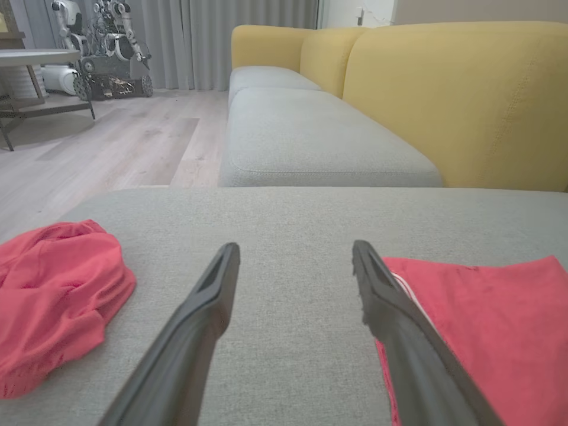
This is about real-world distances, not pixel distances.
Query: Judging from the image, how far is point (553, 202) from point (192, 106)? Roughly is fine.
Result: The distance separating point (553, 202) and point (192, 106) is roughly 9 feet.
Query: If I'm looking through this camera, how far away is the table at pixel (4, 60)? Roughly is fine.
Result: The table at pixel (4, 60) sits 5 feet from the camera.
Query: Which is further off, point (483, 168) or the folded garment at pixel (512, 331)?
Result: Seen from the camera, of point (483, 168) and the folded garment at pixel (512, 331) the further one is point (483, 168).
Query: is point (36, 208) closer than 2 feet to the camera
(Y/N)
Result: N
